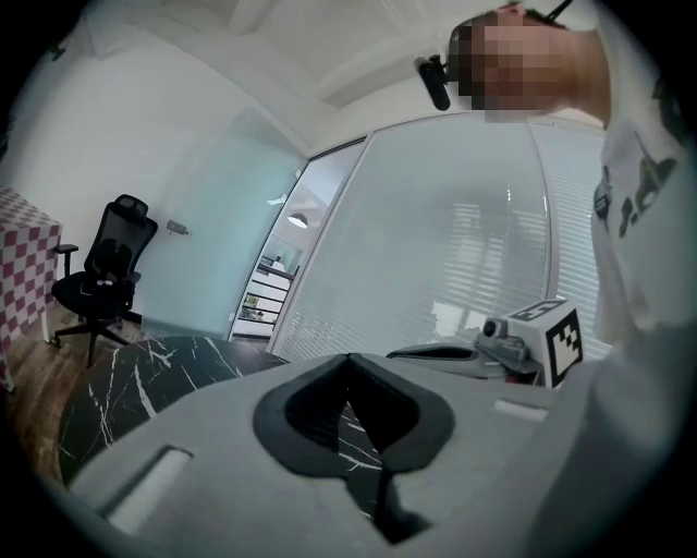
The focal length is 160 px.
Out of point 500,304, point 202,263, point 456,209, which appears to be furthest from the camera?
point 202,263

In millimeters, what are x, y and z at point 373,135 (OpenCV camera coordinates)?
(194, -1136, 1073)

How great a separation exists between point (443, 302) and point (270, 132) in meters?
2.073

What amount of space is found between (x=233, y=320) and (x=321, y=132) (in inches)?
99.18

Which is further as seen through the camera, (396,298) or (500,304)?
(396,298)

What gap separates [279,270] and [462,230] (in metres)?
2.045

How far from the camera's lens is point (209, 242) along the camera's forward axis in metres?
1.212

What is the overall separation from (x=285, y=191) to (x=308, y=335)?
1.559 m

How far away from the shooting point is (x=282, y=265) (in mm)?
2158

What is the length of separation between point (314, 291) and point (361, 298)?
0.989 ft

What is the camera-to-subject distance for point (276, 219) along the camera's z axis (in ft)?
5.390

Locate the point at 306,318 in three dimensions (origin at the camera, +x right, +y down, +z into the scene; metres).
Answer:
(-0.230, 0.227, 0.865)

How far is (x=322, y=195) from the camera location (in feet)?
6.991

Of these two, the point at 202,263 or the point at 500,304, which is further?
the point at 202,263

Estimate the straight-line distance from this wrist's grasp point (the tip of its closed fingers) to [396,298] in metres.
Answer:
0.550

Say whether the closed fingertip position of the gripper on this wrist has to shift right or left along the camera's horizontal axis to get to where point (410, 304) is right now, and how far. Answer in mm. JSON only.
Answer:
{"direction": "right", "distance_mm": 221}

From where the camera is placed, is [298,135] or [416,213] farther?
[298,135]

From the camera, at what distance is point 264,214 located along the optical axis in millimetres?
1526

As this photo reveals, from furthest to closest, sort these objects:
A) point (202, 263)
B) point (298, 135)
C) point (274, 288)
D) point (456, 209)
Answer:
point (274, 288) → point (298, 135) → point (202, 263) → point (456, 209)

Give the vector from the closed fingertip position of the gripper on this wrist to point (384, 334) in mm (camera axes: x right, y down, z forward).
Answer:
(133, 168, 502)

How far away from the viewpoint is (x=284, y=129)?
4.446 feet

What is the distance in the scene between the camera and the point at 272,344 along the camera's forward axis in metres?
0.943

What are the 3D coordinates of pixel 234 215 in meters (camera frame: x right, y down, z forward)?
(-1.072, -0.584, 1.315)

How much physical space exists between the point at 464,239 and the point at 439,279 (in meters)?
0.184

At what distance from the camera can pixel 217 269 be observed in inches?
52.29

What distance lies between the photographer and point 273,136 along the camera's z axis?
1309mm

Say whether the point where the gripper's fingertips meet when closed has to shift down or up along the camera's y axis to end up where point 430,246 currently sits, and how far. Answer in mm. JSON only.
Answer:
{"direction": "up", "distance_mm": 174}
